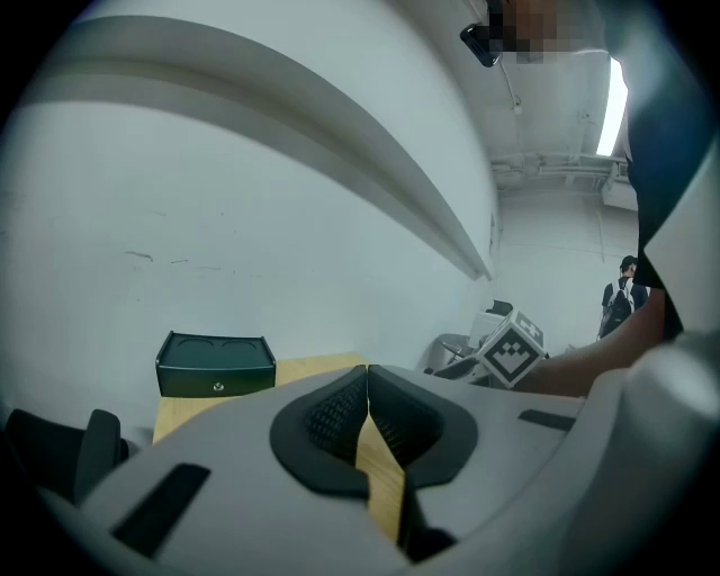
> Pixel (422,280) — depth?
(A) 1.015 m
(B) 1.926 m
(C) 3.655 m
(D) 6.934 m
A
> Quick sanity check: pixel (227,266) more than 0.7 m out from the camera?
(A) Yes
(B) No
B
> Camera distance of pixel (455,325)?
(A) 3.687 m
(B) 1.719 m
B
